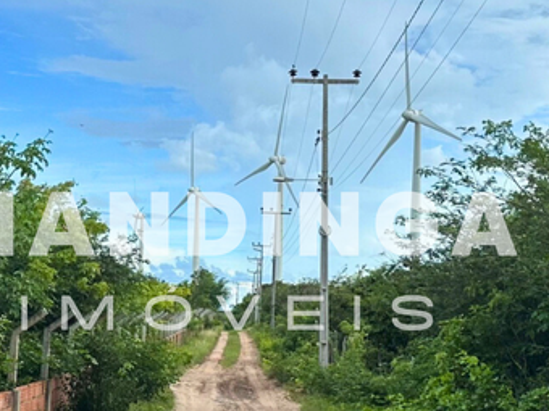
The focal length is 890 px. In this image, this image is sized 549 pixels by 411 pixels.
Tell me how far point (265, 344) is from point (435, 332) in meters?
30.2

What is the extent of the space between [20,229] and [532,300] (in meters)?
7.16

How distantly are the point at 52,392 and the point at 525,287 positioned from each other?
819 centimetres

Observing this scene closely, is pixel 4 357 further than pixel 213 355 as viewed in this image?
No

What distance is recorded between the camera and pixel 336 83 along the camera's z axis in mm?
26024

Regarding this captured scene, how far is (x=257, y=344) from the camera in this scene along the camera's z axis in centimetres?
5319

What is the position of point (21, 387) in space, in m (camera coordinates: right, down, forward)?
(-3.84, 2.78, 13.19)

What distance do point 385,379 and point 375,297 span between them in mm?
2341

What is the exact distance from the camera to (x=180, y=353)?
2022 centimetres

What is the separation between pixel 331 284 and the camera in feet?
117

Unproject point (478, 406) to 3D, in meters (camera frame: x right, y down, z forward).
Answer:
(2.47, 2.46, 10.81)

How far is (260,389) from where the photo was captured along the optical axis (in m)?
28.2

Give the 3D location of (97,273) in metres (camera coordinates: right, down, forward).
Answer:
(-3.17, 1.22, 15.72)

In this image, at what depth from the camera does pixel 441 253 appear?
14.7m

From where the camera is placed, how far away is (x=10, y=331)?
13418 millimetres

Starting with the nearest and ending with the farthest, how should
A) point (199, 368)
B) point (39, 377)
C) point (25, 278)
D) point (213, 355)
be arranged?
point (25, 278)
point (39, 377)
point (199, 368)
point (213, 355)

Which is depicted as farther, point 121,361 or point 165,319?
point 165,319

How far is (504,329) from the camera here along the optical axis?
39.9 feet

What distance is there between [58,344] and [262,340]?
113 ft

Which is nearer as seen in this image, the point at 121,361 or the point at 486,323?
the point at 486,323

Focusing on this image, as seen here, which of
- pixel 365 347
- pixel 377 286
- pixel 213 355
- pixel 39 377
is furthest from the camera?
pixel 213 355

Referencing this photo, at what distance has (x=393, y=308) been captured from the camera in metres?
17.6

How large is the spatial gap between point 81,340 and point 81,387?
3.42 feet
